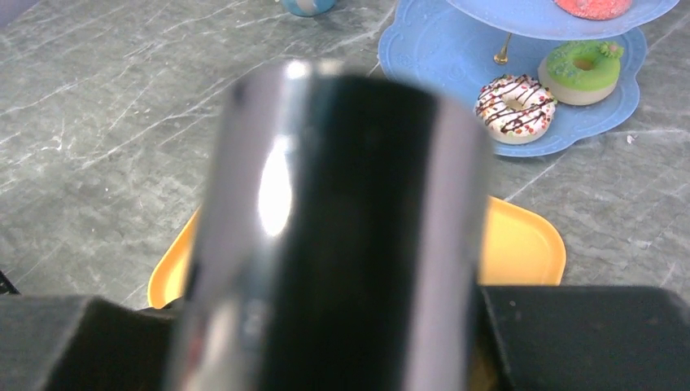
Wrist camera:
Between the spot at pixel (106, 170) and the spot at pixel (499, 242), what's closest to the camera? the spot at pixel (499, 242)
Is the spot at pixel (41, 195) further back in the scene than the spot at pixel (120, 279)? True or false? true
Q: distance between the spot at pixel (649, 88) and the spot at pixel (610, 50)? 7.5 cm
